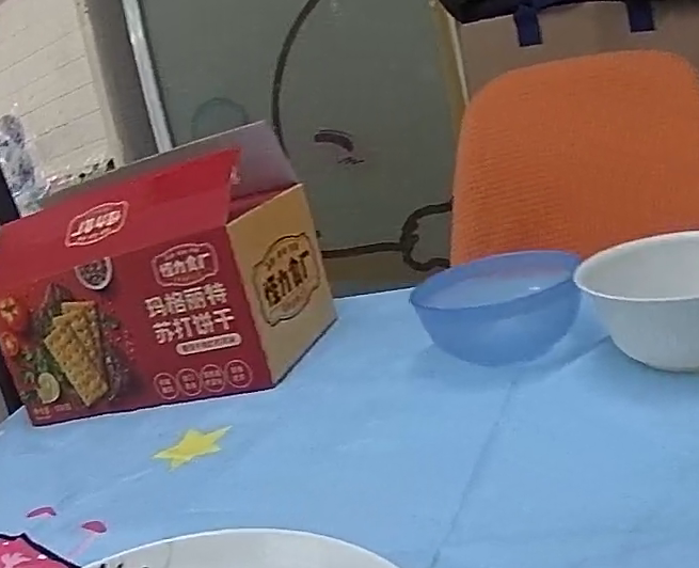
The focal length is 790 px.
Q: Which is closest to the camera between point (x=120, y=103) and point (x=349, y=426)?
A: Point (x=349, y=426).
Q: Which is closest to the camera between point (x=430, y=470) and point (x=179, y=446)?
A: Point (x=430, y=470).
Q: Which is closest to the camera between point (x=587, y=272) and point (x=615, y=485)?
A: Point (x=615, y=485).
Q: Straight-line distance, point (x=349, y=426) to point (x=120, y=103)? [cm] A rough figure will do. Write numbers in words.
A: One hundred sixty-five centimetres.
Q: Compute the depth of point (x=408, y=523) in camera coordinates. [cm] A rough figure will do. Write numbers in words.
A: Thirty-one centimetres.
